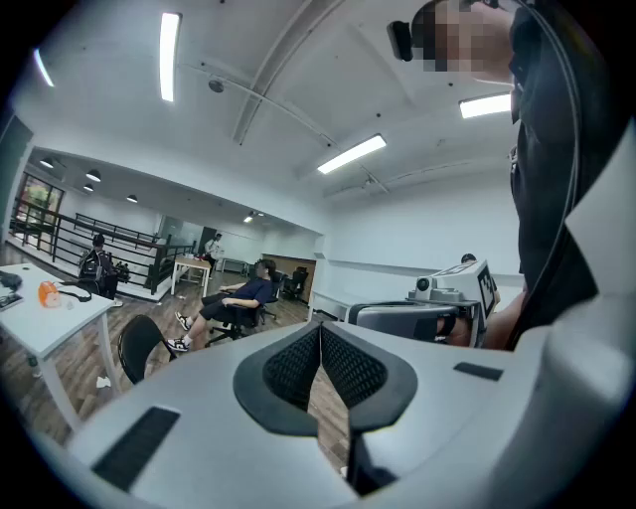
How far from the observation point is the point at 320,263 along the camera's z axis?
4.128 m

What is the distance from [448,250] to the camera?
1909mm

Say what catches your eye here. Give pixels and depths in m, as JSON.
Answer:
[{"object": "office chair", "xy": [234, 304], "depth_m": 1.440}]

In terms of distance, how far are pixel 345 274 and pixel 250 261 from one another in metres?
4.088

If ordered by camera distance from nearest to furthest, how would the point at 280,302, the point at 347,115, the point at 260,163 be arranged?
the point at 347,115
the point at 260,163
the point at 280,302

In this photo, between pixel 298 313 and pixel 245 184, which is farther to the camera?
pixel 298 313

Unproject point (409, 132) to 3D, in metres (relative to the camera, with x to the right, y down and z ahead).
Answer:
(1.355, -1.708, 1.652)

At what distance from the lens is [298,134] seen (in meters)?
2.289

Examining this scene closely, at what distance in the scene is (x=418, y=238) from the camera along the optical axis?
232.9 centimetres

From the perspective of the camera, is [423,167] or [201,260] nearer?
[423,167]

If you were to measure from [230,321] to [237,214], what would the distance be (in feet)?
16.966

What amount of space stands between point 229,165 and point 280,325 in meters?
3.293

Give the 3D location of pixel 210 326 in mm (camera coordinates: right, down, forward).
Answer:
(-1601, 1159, 1822)

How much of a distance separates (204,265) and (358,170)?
3.883 meters

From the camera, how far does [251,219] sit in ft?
19.011

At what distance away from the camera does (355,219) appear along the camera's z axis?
3.523m

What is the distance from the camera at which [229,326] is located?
1764 millimetres

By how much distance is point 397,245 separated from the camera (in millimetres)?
2614
